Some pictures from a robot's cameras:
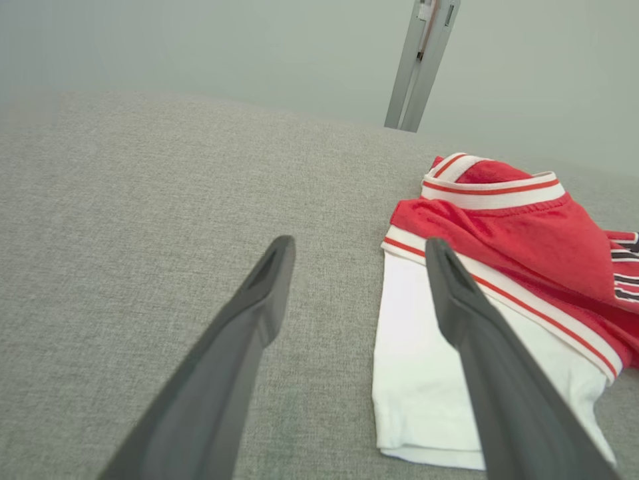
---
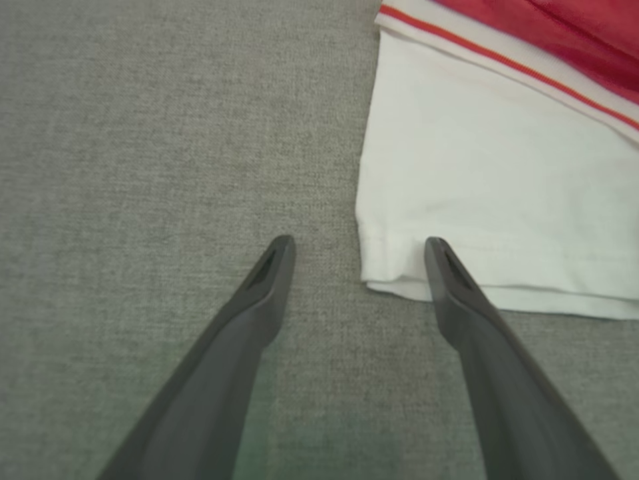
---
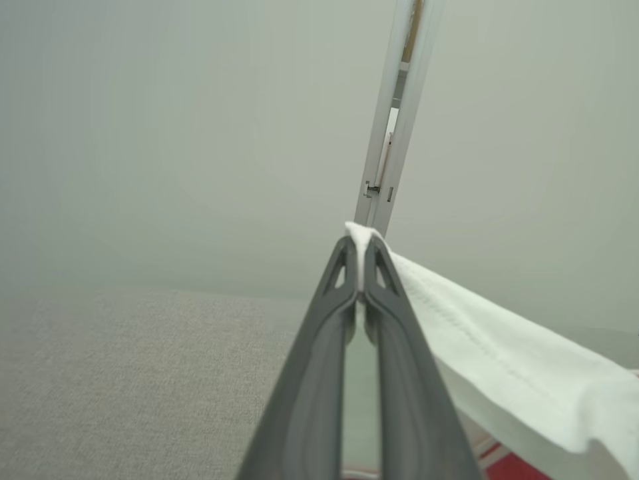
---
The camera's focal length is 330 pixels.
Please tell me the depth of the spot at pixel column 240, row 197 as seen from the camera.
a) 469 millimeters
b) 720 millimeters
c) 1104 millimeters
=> b
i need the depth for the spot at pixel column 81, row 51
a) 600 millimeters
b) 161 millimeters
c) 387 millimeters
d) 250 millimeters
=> a
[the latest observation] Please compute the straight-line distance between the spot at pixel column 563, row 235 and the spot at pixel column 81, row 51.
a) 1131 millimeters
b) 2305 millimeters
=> a
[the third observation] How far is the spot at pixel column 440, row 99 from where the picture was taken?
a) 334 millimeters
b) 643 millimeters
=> b
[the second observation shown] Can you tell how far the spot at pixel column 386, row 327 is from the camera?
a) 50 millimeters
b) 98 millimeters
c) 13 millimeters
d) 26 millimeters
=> b
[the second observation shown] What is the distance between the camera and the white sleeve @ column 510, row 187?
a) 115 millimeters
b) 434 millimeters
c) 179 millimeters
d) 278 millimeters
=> a
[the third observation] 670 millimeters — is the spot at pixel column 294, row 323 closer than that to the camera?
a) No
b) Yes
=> b
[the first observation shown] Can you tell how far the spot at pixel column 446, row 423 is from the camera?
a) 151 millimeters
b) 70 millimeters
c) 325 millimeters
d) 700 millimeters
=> a
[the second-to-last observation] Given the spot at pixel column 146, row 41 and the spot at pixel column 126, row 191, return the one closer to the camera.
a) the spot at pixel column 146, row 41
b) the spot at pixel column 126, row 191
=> b
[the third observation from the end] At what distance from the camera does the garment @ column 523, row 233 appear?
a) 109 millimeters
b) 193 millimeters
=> b
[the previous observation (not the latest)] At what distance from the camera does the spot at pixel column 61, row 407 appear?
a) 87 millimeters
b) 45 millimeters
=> a
